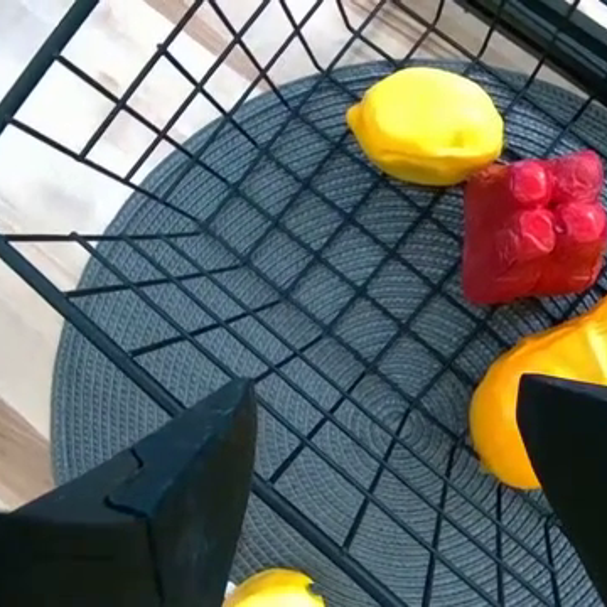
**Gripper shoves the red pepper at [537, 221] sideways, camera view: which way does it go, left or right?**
right

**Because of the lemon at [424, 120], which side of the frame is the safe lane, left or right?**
left

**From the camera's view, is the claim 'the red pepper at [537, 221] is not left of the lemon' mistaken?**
no

